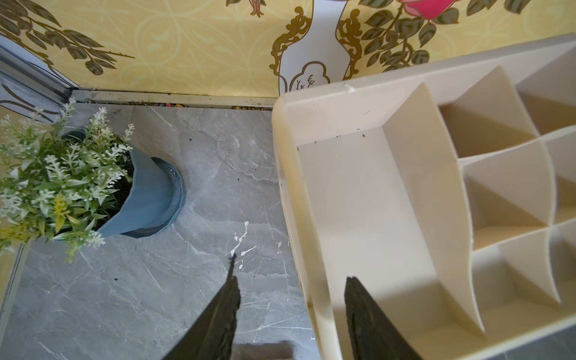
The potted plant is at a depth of 196 millimetres.
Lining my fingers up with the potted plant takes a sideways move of 200 millimetres left.
